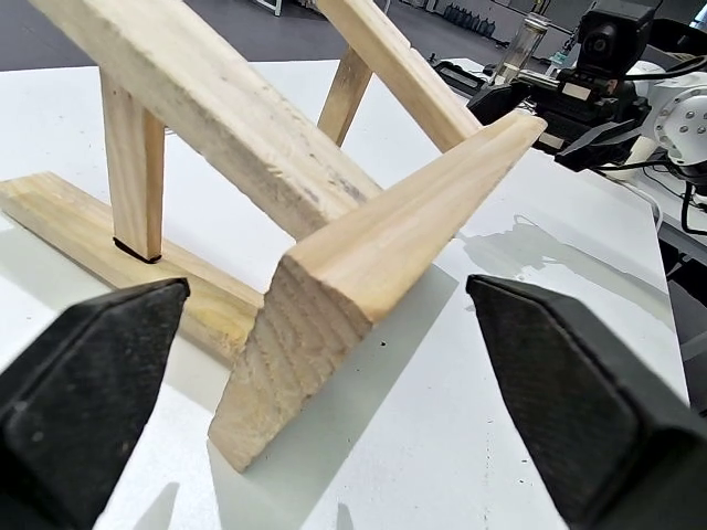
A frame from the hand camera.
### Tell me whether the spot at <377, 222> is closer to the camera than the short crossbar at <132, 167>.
yep

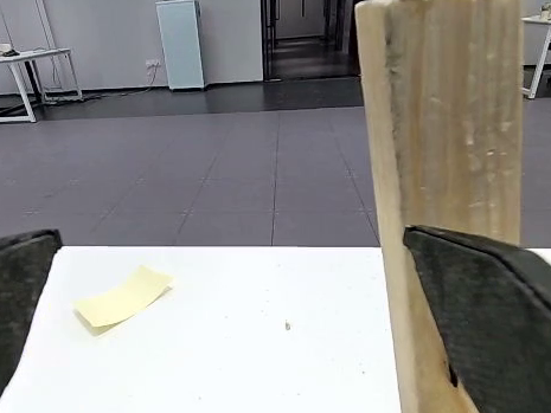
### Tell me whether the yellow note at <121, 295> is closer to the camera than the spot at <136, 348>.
nope

